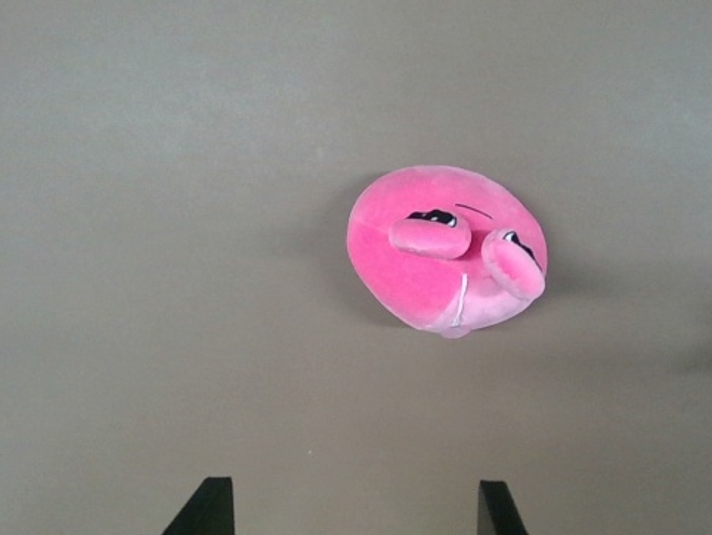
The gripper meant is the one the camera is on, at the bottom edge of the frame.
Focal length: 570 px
Along the gripper's pointing direction, how far is the fingertip plane from the pink toy at pixel (448, 250)?
26 centimetres

Vertical offset of the pink toy at pixel (448, 250) w.r.t. gripper axis, gripper frame.
up by 8 centimetres

quick check: the pink toy at pixel (448, 250) left or right of the tool tip
right

